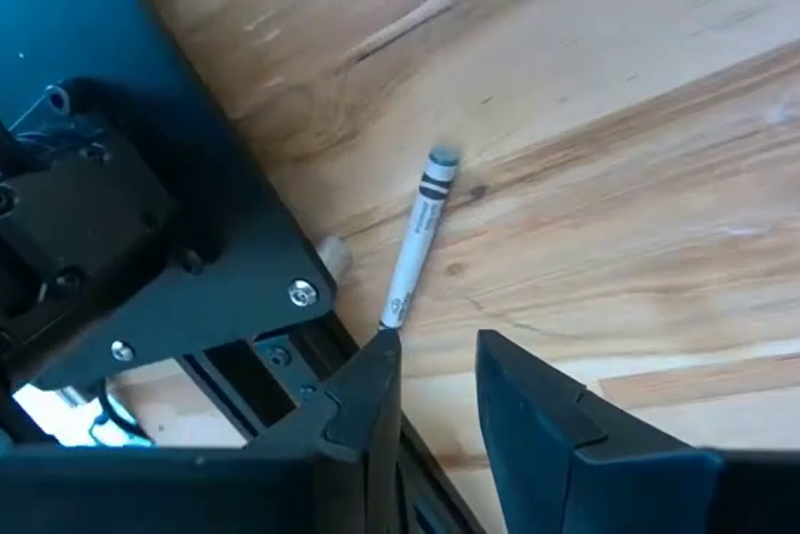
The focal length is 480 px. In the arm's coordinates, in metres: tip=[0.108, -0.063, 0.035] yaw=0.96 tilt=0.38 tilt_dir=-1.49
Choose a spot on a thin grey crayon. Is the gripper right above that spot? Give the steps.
Thin grey crayon: at (415, 236)
Going straight down, the gripper lands at: (479, 244)
Gap right in the picture ≈ -0.019 m
Gap up in the picture ≈ 0.003 m
Picture right, in the arm's axes = (cos(yaw), sin(yaw)) = (cos(0.96), sin(0.96)) = (0.574, 0.819)
Picture up, in the arm's axes = (-sin(yaw), cos(yaw)) = (-0.819, 0.574)
Move = gap right * picture right + gap up * picture up = -0.019 * (0.574, 0.819) + 0.003 * (-0.819, 0.574) = (-0.013, -0.014) m
New position = tip + move = (0.108, -0.063) + (-0.013, -0.014) = (0.095, -0.077) m
Distance to move = sqrt((-0.013)^2 + (-0.014)^2) = 0.019 m
Lined up (within 0.02 m)? 0.019 < 0.02, so yes
